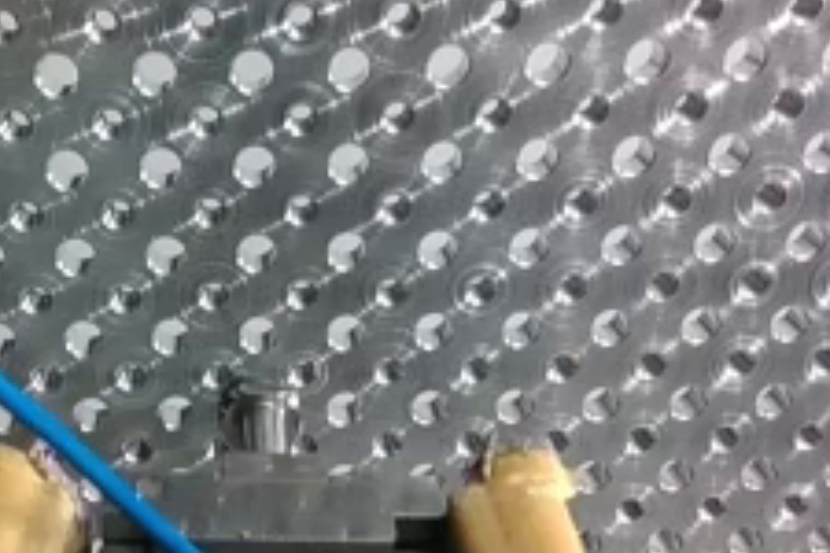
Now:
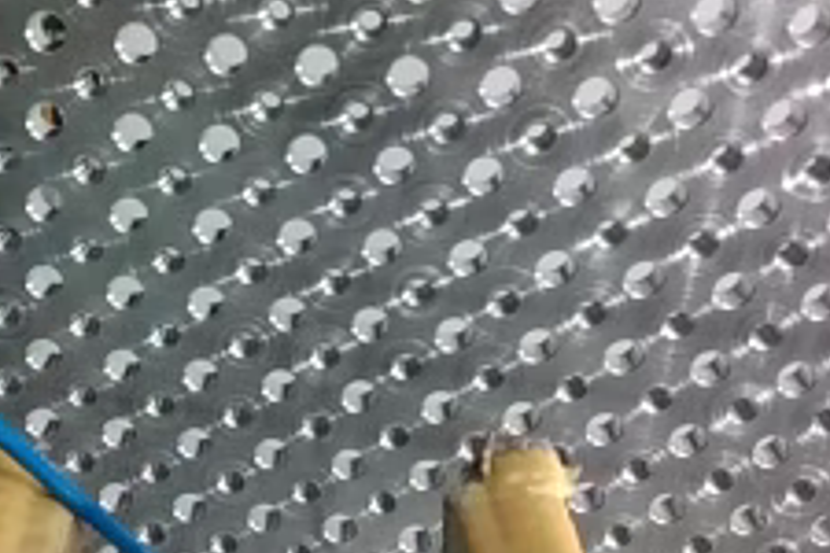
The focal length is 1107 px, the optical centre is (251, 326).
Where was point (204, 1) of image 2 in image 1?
out of view
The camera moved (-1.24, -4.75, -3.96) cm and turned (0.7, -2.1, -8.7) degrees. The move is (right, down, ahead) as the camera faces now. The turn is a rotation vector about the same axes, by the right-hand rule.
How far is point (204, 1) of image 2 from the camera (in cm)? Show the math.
In image 1: out of view, so can't triangulate
Depth ≈ 23.9 cm
